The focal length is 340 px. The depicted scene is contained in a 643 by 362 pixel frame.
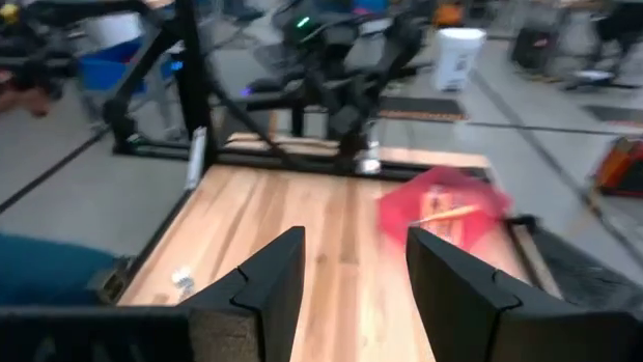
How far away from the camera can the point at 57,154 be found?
2.392m

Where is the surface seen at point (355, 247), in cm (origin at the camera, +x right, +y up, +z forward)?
(6.9, -13.6, 68.3)

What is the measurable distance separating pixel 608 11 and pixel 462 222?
176.50 inches

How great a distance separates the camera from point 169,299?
0.569m

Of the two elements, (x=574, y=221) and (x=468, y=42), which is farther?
(x=468, y=42)

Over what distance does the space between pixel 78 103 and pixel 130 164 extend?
134.2 centimetres

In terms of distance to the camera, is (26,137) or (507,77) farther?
(507,77)

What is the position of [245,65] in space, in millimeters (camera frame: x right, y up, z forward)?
(-316, 478, 1395)

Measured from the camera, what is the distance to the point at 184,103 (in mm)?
883

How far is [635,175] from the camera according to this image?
7.185 feet

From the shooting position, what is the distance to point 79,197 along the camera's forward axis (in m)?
2.027

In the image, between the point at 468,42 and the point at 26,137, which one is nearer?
the point at 26,137

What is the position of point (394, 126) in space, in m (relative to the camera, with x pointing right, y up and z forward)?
(0.678, 0.509, 3.099)

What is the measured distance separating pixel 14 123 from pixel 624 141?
4546 mm

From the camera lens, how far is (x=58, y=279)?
0.749 meters

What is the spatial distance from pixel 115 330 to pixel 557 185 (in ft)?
9.623

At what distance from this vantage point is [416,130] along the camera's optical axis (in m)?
3.034

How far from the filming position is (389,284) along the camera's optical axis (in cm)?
61.1

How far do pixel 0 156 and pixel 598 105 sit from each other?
5.518 m

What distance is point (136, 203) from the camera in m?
2.008

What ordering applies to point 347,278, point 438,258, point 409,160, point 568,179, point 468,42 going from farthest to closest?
point 468,42 > point 568,179 > point 409,160 > point 347,278 > point 438,258

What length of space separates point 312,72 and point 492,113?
3.345m

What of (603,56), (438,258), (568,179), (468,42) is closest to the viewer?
(438,258)
